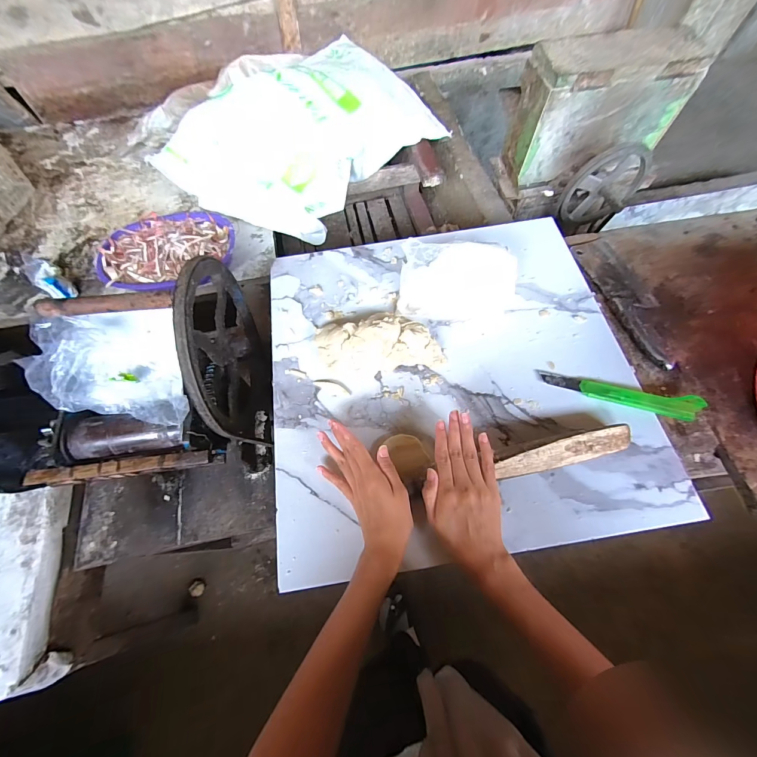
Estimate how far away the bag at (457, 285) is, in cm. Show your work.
Edge pixels: (400, 280), (517, 280)
Actual span ≈ 16.9 cm
Span in pixels = 517 − 400 = 117 px
Focal length ≈ 340 px
Depth = focal length × actual span / span in pixels = 340 × 16.9 / 117 = 49.1 cm
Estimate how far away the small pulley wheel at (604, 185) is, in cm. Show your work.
Edge pixels: (639, 143), (570, 225)
Actual span ≈ 25.3 cm
Span in pixels = √((639 − 570)² + (225 − 143)²) = 107 px
Depth = focal length × actual span / span in pixels = 340 × 25.3 / 107 = 80.4 cm
